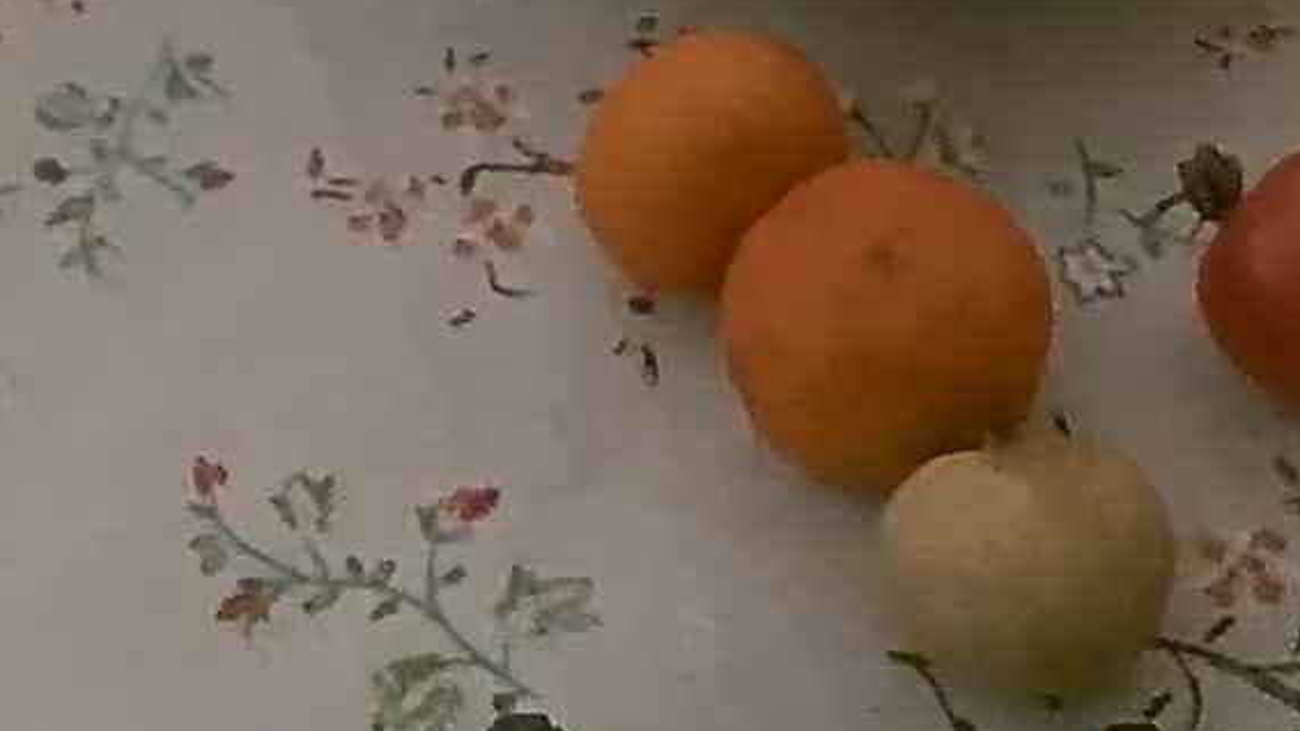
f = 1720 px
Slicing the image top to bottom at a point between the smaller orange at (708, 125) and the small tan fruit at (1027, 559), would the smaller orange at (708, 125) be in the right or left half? left
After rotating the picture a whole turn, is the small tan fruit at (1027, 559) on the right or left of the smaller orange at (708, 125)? right
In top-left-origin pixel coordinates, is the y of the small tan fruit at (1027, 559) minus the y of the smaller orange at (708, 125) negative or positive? positive
